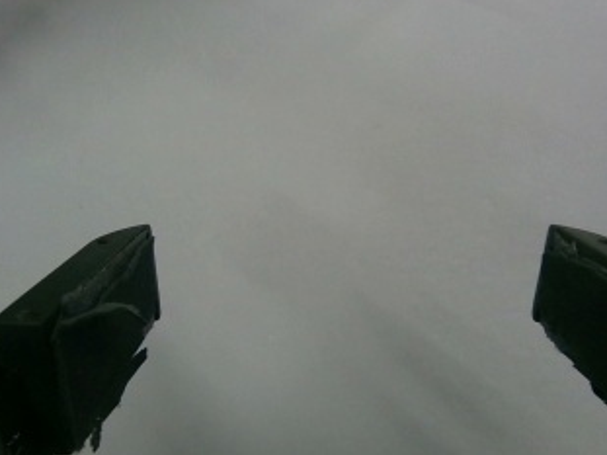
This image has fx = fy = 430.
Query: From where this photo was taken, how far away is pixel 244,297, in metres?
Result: 0.177 m
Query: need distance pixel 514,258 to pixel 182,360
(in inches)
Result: 5.4 in
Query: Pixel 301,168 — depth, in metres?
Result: 0.200 m
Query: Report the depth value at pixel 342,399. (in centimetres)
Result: 15.4 cm
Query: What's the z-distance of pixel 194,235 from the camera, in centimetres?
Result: 19.5 cm
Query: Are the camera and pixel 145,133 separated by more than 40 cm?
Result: no
